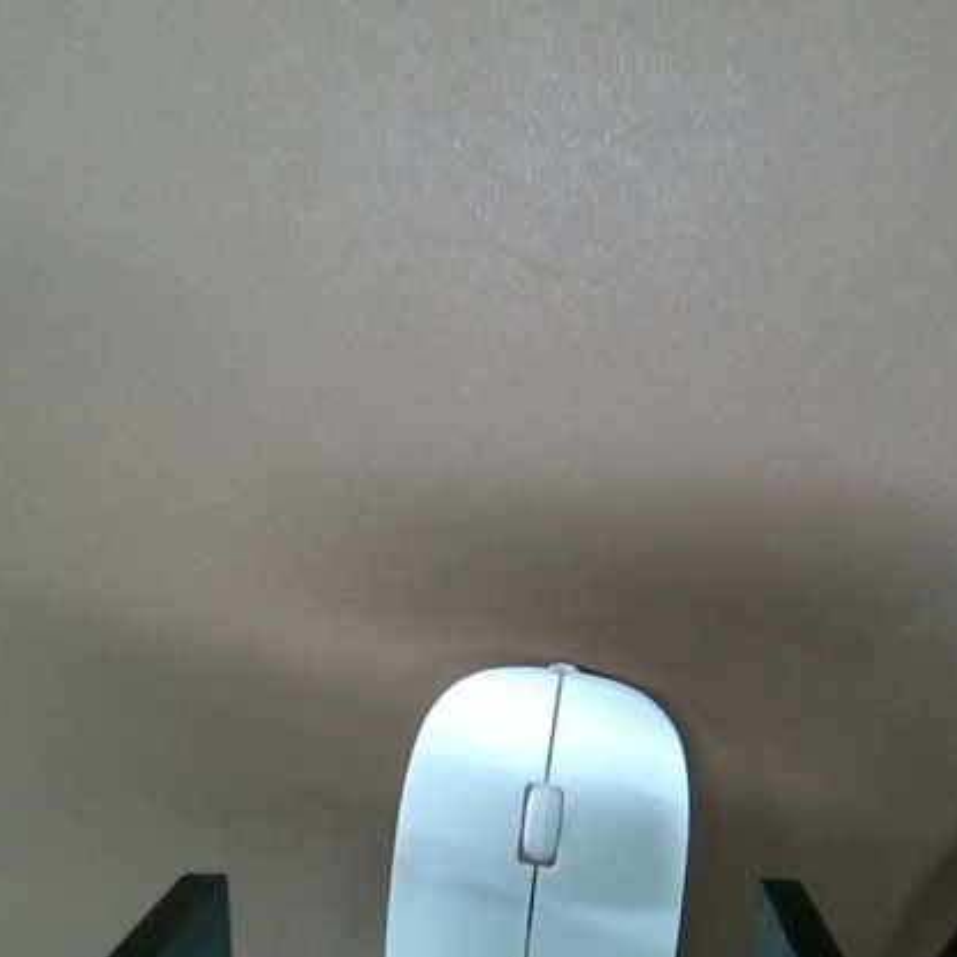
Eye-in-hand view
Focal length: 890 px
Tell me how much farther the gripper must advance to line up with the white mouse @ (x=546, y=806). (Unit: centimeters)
1.5 cm more.

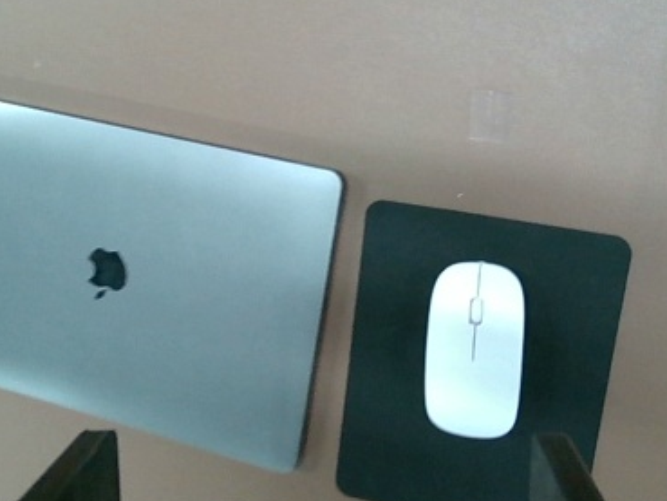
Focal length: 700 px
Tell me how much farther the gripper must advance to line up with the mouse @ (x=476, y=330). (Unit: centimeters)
25.4 cm more.

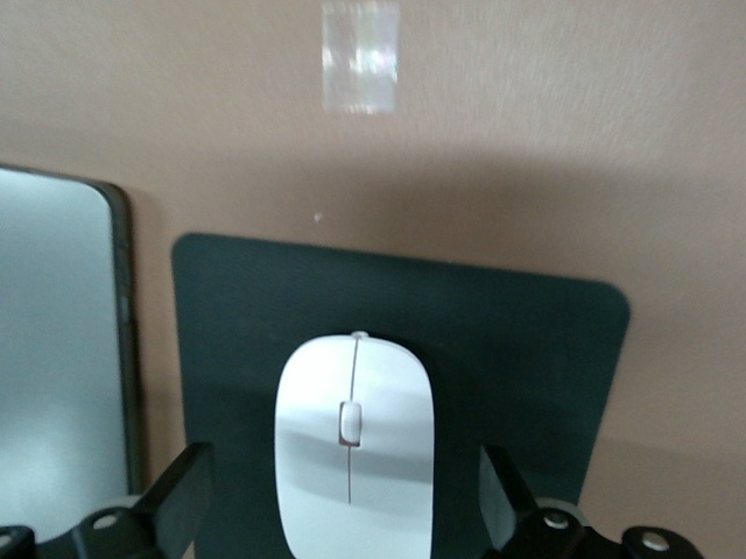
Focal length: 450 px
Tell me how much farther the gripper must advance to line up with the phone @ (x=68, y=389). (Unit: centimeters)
2.5 cm more.

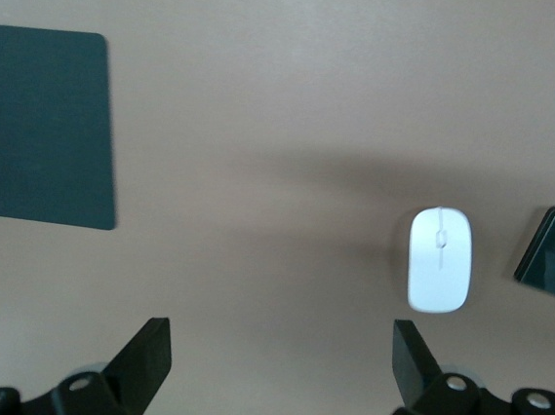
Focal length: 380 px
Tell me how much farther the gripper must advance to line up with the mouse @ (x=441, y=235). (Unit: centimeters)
20.8 cm more.

